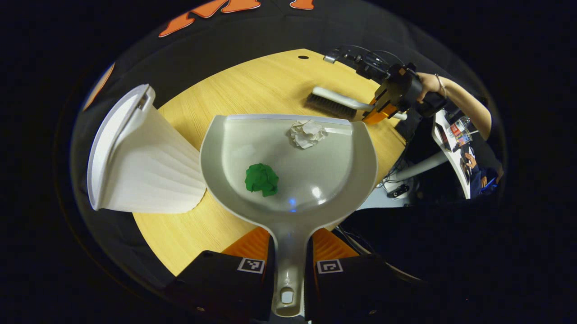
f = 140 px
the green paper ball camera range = 15.1 centimeters
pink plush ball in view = NO
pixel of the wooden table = (252, 90)
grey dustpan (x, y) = (342, 180)
